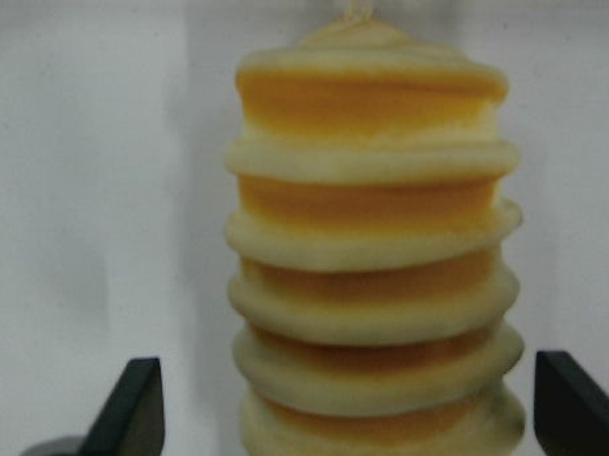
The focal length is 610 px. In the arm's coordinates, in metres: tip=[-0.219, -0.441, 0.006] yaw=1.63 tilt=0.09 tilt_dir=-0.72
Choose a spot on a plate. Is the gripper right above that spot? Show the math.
Plate: at (63, 115)
Where the gripper would land: (345, 372)
Gap right in the picture: about -0.072 m
Gap up in the picture: about 0.068 m
Picture right, in the arm's axes = (cos(yaw), sin(yaw)) = (cos(1.63), sin(1.63)) = (-0.059, 0.998)
Picture up, in the arm's axes = (-sin(yaw), cos(yaw)) = (-0.998, -0.059)
Move = gap right * picture right + gap up * picture up = -0.072 * (-0.059, 0.998) + 0.068 * (-0.998, -0.059) = (-0.064, -0.076) m
New position = tip + move = (-0.219, -0.441) + (-0.064, -0.076) = (-0.283, -0.517) m
Distance to move = sqrt((-0.064)^2 + (-0.076)^2) = 0.099 m
Lined up (within 0.02 m)? 0.099 >= 0.02, so no
